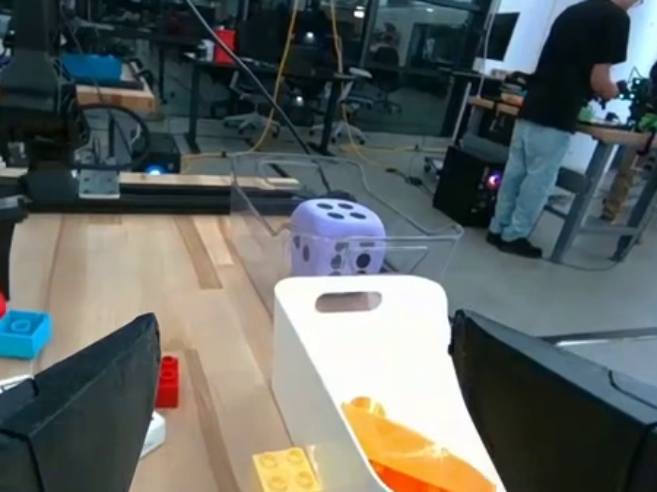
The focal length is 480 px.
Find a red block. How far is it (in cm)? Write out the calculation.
Pixel: (173, 378)
Endpoints: (167, 356), (167, 408)
Size in the image = 408 − 356 = 52 px
Actual size ≈ 3.6 cm
Depth = focal length × actual size / size in the image = 480 × 3.6 / 52 = 33.2 cm
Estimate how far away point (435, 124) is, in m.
4.685
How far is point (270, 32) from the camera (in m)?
3.967
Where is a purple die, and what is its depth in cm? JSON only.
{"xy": [337, 228], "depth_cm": 46.1}
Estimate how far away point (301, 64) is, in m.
4.147
